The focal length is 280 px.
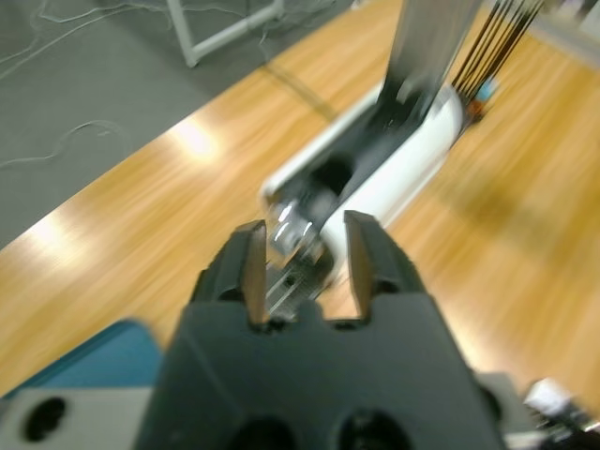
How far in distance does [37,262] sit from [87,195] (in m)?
0.125

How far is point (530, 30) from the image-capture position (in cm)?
66.6

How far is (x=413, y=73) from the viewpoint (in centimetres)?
22.4

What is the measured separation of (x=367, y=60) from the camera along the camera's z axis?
59.8 centimetres

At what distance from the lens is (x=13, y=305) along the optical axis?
388 millimetres

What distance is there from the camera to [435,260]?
1.401 feet

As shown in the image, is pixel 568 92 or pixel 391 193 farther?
pixel 568 92

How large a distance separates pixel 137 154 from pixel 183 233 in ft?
0.609

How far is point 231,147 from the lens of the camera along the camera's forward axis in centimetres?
50.2

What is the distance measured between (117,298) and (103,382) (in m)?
0.108

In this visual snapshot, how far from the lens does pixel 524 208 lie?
466mm

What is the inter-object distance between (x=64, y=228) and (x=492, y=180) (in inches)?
28.18

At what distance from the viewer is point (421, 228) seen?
1.470 feet

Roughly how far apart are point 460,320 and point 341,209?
0.968ft

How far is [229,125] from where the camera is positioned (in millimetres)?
522

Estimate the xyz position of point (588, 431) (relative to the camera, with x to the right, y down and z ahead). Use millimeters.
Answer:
(323, 216, 299)

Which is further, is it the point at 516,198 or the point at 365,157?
the point at 516,198

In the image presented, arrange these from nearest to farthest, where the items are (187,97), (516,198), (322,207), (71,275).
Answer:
1. (322,207)
2. (71,275)
3. (516,198)
4. (187,97)

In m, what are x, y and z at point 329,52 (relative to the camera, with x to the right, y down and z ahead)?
(0.051, -0.413, 0.604)

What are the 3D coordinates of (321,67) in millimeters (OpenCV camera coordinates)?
(31, -368, 584)

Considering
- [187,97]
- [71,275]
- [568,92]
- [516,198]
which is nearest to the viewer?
[71,275]

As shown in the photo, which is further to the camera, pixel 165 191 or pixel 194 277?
pixel 165 191

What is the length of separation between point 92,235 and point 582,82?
1.029m
